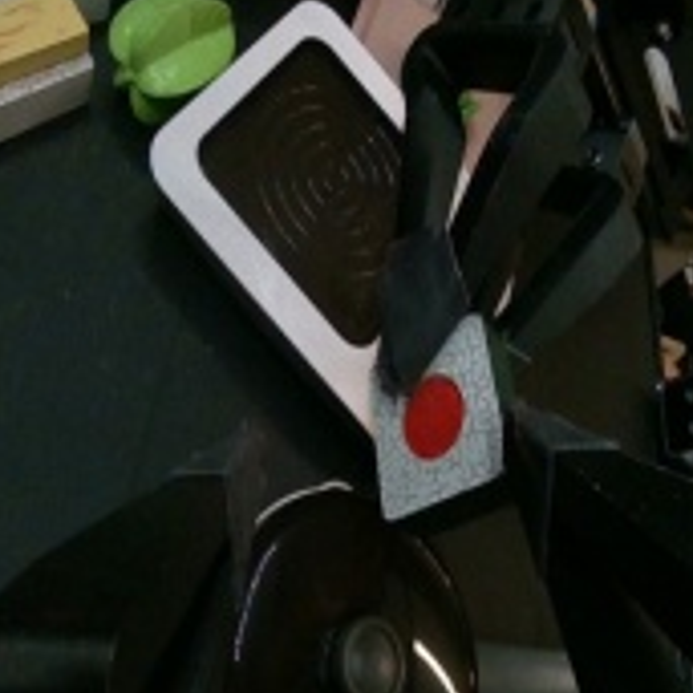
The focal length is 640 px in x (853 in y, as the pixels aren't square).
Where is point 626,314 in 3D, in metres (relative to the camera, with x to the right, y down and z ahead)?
(0.188, -0.016, 0.424)

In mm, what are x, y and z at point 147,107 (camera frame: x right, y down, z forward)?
(-95, -86, 302)

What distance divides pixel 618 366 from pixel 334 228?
212 millimetres

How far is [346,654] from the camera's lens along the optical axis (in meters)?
0.22

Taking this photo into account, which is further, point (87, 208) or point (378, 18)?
point (378, 18)

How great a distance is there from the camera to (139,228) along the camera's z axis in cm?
29.7

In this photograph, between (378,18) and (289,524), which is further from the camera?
(378,18)

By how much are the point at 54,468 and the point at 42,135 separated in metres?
0.12

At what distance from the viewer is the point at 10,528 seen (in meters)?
0.24

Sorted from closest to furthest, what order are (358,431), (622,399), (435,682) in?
(435,682) < (358,431) < (622,399)

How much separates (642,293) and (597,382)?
8.3cm

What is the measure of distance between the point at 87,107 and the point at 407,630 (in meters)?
0.23

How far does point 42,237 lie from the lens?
10.92 inches

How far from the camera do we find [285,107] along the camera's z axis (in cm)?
31.3

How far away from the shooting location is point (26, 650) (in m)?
0.07

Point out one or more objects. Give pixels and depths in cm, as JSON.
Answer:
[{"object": "white scale", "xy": [318, 188], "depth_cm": 30.6}]

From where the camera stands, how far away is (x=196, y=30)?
318mm

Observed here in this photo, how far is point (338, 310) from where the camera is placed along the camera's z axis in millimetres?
289
